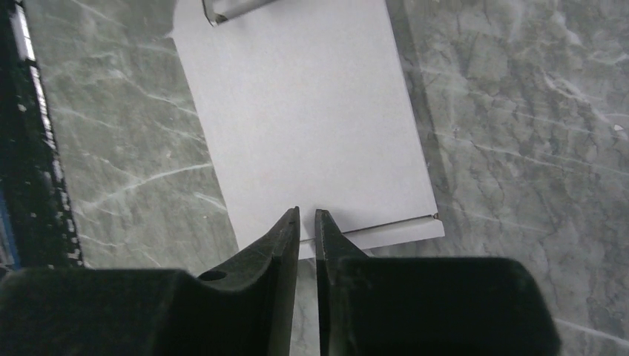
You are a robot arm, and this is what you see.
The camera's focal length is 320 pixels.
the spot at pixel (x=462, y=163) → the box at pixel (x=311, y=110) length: 8.1 cm
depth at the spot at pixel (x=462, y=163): 16.4 cm
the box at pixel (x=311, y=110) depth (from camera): 15.1 cm
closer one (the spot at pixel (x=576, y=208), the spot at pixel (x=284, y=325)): the spot at pixel (x=284, y=325)
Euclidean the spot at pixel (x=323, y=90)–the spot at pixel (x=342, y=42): 2.3 cm
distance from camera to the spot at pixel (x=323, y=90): 14.9 cm
